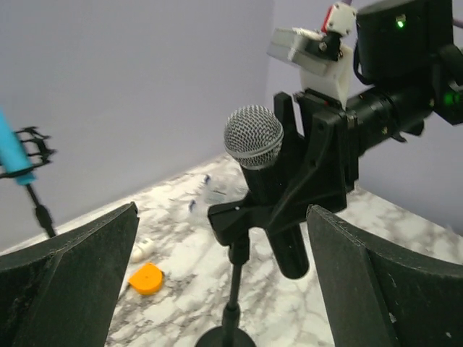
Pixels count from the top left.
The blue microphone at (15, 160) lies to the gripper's left.
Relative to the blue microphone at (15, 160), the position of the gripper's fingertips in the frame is lower.
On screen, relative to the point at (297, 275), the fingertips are higher.
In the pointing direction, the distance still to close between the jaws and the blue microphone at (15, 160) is 19 cm.
